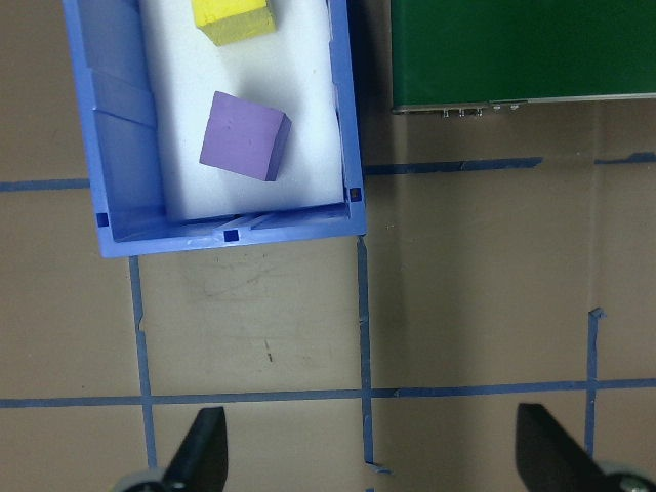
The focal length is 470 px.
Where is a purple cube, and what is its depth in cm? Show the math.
Position in the image: (244, 136)
Edge pixels: (235, 172), (255, 102)
Apparent size = √((255 - 235)² + (172 - 102)²) = 73 px
Actual size ≈ 6.0 cm
Depth = focal length · actual size / apparent size = 470 · 6.0 / 73 = 38.6 cm
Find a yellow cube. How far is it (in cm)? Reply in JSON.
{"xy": [234, 21], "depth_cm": 39.3}
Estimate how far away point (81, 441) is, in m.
0.539
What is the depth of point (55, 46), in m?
0.478
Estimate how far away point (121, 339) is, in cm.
51.9
